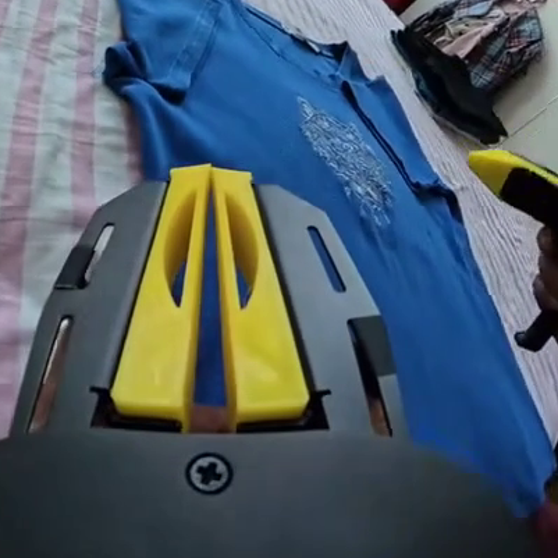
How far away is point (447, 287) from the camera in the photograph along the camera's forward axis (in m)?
0.906

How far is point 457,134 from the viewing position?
179.0cm

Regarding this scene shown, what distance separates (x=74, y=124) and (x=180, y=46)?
277 mm

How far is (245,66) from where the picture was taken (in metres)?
0.697

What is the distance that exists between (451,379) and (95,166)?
0.725 meters

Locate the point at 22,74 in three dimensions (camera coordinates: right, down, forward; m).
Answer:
(-0.314, -0.241, 0.366)

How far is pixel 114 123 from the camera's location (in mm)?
441

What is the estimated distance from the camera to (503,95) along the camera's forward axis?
315.3 cm

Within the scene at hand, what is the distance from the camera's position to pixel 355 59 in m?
1.161

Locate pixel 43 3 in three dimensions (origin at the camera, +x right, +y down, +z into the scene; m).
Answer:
(-0.356, -0.412, 0.423)

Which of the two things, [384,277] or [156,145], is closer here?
[156,145]

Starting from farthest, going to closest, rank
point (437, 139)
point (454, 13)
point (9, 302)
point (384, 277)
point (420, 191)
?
1. point (454, 13)
2. point (437, 139)
3. point (420, 191)
4. point (384, 277)
5. point (9, 302)

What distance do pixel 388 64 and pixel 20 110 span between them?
1646 millimetres

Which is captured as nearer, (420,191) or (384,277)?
(384,277)

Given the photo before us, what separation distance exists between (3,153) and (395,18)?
2.789 meters

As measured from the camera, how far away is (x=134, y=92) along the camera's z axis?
0.452 metres

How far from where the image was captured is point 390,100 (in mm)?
1154

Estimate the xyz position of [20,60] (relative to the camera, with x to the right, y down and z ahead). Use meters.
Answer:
(-0.328, -0.267, 0.370)

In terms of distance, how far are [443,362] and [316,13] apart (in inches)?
48.64

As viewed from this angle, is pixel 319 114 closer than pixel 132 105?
No

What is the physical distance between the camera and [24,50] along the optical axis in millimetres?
377

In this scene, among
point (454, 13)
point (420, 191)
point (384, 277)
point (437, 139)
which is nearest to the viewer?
point (384, 277)

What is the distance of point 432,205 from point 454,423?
1.914 ft
